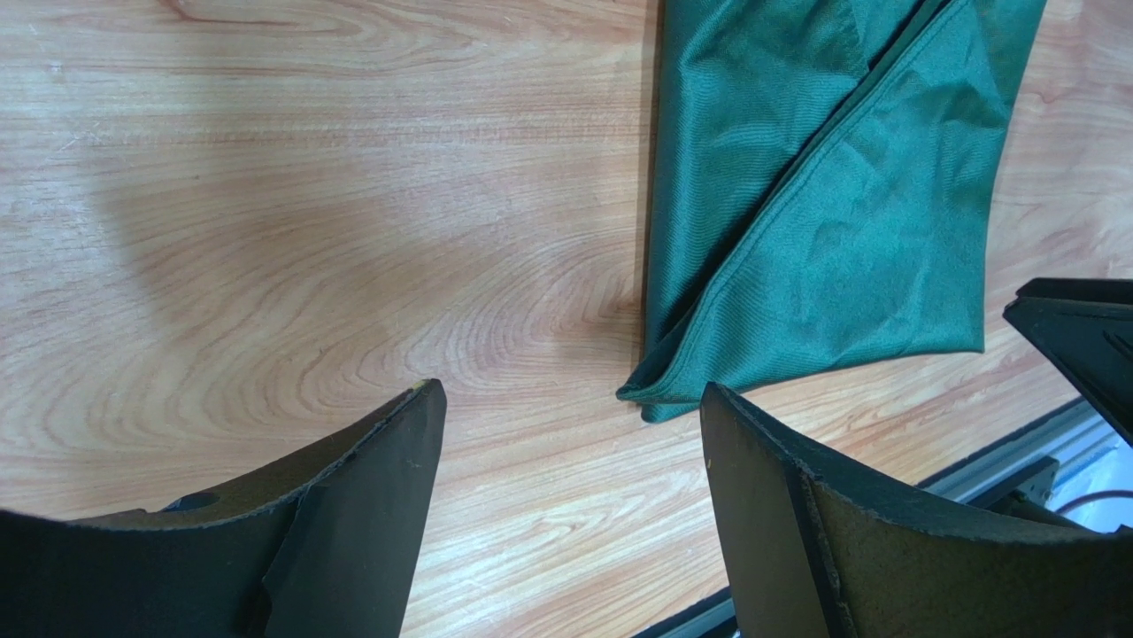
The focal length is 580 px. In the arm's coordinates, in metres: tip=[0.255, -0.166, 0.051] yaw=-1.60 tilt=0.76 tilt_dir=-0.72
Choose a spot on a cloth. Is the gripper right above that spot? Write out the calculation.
Cloth: at (839, 98)
Spot straight below the gripper: (500, 345)
Gap right in the image: about 0.148 m
Gap up in the image: about 0.080 m
Image right, in the arm's axes = (cos(yaw), sin(yaw)) = (cos(-1.60), sin(-1.60)) = (-0.029, -1.000)
Image up, in the arm's axes = (-sin(yaw), cos(yaw)) = (1.000, -0.029)
Move = gap right * image right + gap up * image up = 0.148 * (-0.029, -1.000) + 0.080 * (1.000, -0.029) = (0.076, -0.150) m
New position = tip + move = (0.255, -0.166) + (0.076, -0.150) = (0.331, -0.316) m
Length of the move = sqrt(0.076^2 + (-0.150)^2) = 0.168 m
Lined up (within 0.02 m)? 0.168 >= 0.02, so no
